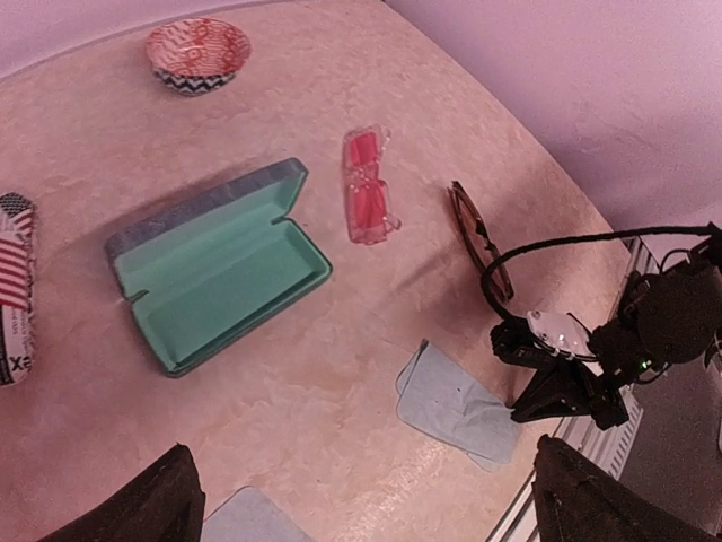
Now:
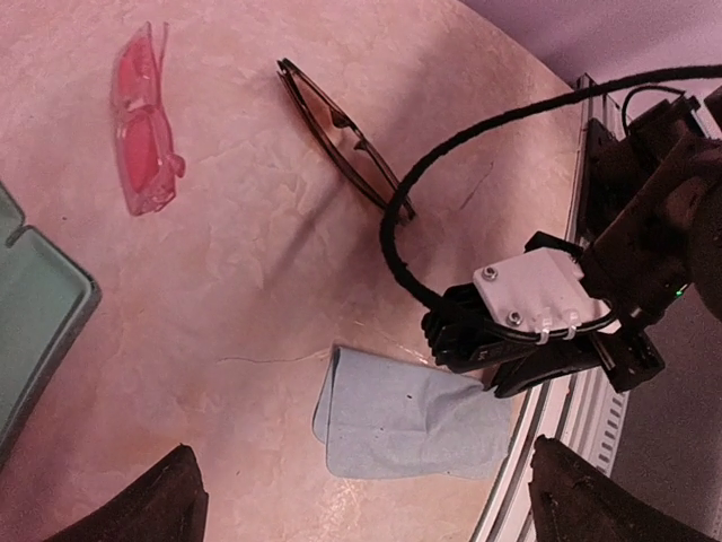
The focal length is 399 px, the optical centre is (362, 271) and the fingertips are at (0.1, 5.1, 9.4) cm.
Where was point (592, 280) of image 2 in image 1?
[593, 343]
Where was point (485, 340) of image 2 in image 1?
[525, 343]
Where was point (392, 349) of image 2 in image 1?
[458, 360]
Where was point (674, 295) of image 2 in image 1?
[640, 365]
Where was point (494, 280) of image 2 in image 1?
[538, 318]
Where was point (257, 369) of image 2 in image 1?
[405, 355]
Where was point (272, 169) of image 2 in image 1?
[434, 246]
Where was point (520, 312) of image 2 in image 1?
[547, 335]
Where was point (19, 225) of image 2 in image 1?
[283, 215]
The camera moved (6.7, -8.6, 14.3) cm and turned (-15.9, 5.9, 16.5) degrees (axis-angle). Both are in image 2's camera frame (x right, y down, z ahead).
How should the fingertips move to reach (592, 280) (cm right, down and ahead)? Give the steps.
Same point in image 1: (593, 343)
Lens distortion: large, but it mostly cancels out here
With the camera's turn undone = (593, 343) rotated by (15.9, -5.9, -16.5) degrees = (538, 172)
Disparity in y = 172 - 280 = -108 px
Pixels from centre = 172 - 271 = -99 px
Depth = (focal length * move down - pixels from centre * move ahead) / disparity = (399 * (-8.6) - (-99) * 14.3) / (-108) = (-3431.4 - (-1415.7)) / (-108) = -2015.7 / (-108) = 18.7 cm
Right of the camera ≈ 12.2 cm
Down from the camera ≈ 0.5 cm
Offset = (right, down, depth) - fingertips = (12.2, 0.5, 18.7) - (0.1, 5.1, 9.4) = (12.1, -4.6, 9.3) cm
Between the fingers? no
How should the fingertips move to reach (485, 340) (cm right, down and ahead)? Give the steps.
Same point in image 1: (525, 343)
Lens distortion: small
With the camera's turn undone = (525, 343) rotated by (15.9, -5.9, -16.5) degrees = (477, 190)
Disparity in y = 190 - 340 = -150 px
Pixels from centre = 190 - 271 = -81 px
Depth = (focal length * move down - pixels from centre * move ahead) / disparity = (399 * (-8.6) - (-81) * 14.3) / (-150) = (-3431.4 - (-1158.3)) / (-150) = -2273.1 / (-150) = 15.2 cm
Right of the camera ≈ 4.9 cm
Down from the camera ≈ 2.7 cm
Offset = (right, down, depth) - fingertips = (4.9, 2.7, 15.2) - (0.1, 5.1, 9.4) = (4.8, -2.4, 5.8) cm
Between the fingers? no
